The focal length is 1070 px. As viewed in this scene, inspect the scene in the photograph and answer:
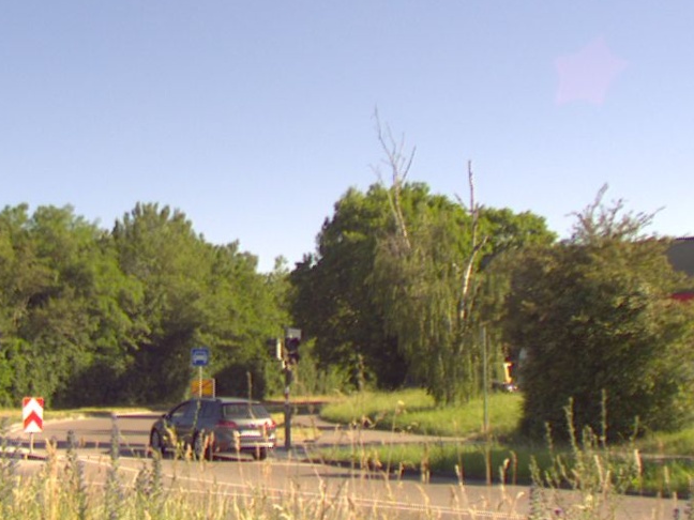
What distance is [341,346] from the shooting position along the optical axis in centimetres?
6874

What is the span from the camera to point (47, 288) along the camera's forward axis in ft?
225

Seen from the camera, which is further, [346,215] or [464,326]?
[346,215]

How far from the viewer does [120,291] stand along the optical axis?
7195cm

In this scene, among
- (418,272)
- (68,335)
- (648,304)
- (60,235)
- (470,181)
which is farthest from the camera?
(60,235)

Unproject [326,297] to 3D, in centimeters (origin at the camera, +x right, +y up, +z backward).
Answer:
(-144, -228, -6824)

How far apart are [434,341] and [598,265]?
439 inches

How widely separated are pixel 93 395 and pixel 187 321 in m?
11.2

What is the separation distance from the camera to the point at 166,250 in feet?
256

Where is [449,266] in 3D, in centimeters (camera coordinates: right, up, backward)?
(346, -31, -4122)

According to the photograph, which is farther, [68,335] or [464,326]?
[68,335]

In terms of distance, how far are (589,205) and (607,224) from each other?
122 cm

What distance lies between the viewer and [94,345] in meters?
71.6

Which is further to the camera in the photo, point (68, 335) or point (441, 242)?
point (68, 335)

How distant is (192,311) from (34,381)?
17.0 m

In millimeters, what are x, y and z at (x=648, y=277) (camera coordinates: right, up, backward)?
(7165, -537, -29510)

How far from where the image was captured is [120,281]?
71969mm

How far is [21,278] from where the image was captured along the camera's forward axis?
67719 millimetres

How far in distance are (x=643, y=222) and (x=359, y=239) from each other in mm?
37115

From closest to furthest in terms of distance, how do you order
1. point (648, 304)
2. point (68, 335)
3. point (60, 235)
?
1. point (648, 304)
2. point (68, 335)
3. point (60, 235)

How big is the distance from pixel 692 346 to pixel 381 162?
14.5 metres

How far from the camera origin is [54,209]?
73448 mm

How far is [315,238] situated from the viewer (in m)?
80.0
